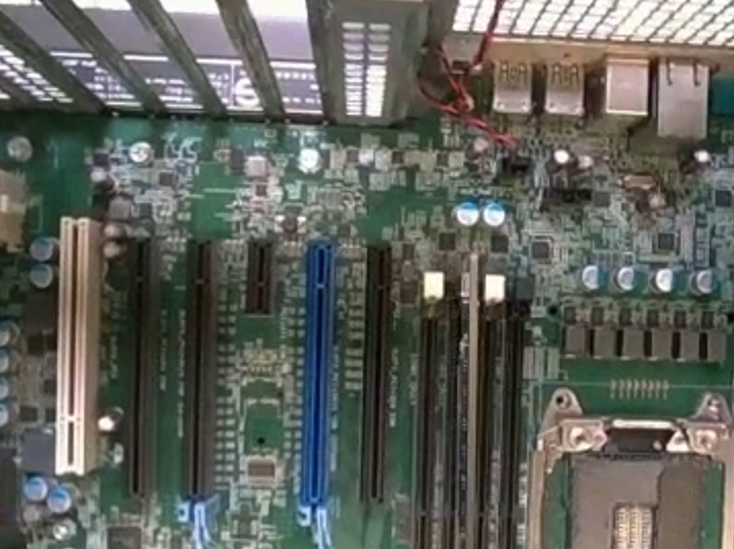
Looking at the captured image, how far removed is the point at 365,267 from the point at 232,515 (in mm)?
100

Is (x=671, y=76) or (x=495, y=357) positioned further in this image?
(x=495, y=357)

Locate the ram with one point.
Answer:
(470, 406)

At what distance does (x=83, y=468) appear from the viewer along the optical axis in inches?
10.50

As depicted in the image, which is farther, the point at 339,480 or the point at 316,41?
the point at 339,480

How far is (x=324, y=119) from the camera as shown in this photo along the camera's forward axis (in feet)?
0.938

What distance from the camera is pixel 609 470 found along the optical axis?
0.281 metres

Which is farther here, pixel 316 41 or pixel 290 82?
pixel 290 82

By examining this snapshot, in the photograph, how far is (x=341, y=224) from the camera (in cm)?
28.9

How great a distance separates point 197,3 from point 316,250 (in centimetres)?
10.1

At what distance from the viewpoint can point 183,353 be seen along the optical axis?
0.929ft

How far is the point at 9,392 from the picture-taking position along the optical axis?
27.5 cm

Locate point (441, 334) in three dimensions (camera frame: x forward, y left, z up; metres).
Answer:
(0.283, -0.026, -0.021)

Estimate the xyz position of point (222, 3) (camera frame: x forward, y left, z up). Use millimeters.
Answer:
(192, 33, 61)

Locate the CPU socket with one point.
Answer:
(628,531)

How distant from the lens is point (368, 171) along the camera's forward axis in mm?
291

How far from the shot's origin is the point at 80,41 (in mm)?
221

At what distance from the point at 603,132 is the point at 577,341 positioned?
0.245 feet

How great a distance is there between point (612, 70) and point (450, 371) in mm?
113
